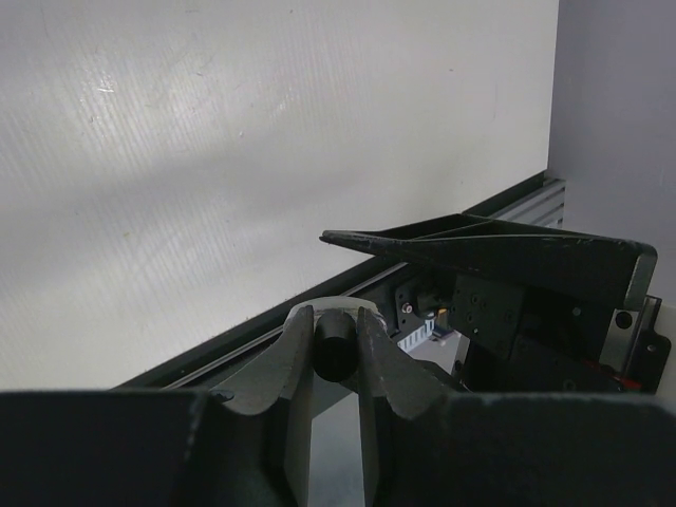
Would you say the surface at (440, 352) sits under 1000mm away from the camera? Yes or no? yes
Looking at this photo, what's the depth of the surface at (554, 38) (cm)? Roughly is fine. Looks like 57cm.
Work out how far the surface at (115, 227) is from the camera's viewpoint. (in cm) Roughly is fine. Around 32cm.
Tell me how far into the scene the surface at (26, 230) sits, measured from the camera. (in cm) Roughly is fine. Maybe 29cm.
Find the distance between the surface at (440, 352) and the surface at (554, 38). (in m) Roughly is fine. Somewhere around 0.48m.
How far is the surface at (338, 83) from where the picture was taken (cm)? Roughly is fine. Somewhere near 39cm.
